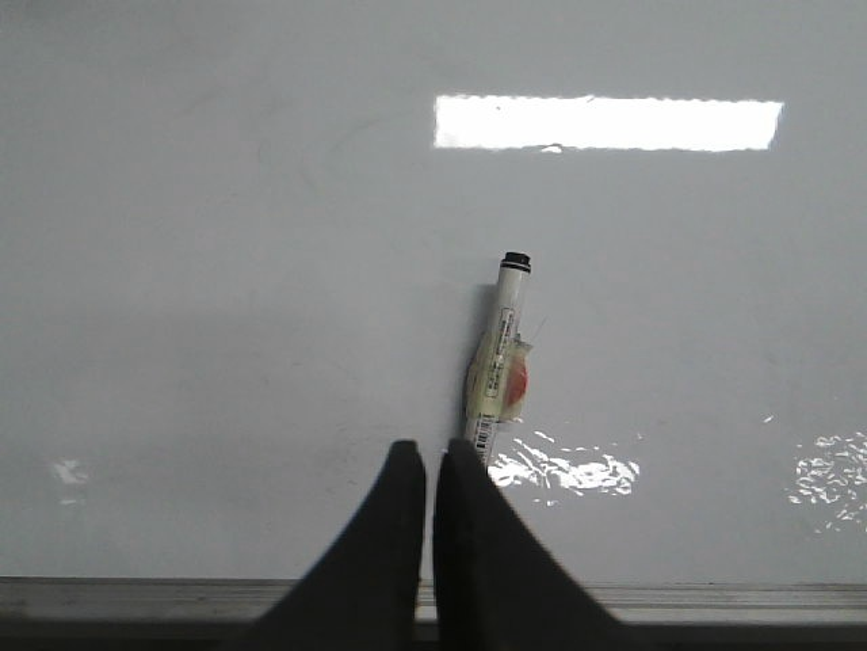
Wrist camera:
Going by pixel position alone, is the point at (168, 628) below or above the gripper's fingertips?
The point at (168, 628) appears below the gripper's fingertips in the image.
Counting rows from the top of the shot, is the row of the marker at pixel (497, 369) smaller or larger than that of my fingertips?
The row number is smaller for the marker at pixel (497, 369).
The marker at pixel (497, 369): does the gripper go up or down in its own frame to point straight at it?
Shift down.
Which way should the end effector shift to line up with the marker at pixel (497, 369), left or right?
Right, I think.
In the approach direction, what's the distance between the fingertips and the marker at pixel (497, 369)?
Roughly 19.1 cm.
